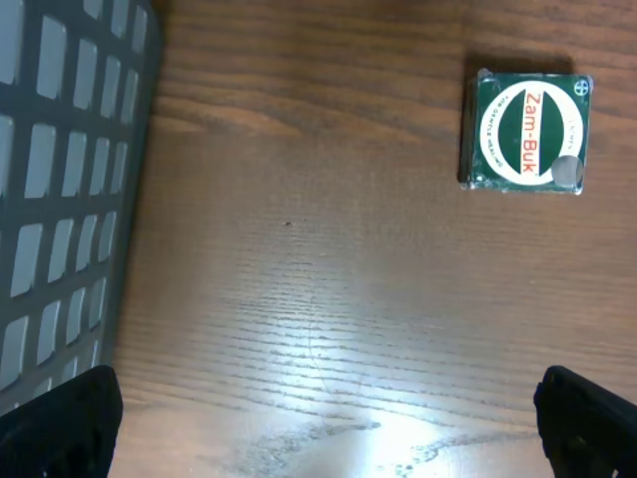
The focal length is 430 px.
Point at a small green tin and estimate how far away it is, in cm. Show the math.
Position in the image: (526, 124)
Opposite edges: (463, 126), (586, 136)
Size in the image = √((586 − 463)² + (136 − 126)²) = 123 px
Physical size ≈ 6.5 cm
Distance = focal length × physical size / size in the image = 430 × 6.5 / 123 = 22.7 cm
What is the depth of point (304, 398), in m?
0.282
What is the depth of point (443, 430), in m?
0.279
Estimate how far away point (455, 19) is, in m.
0.252
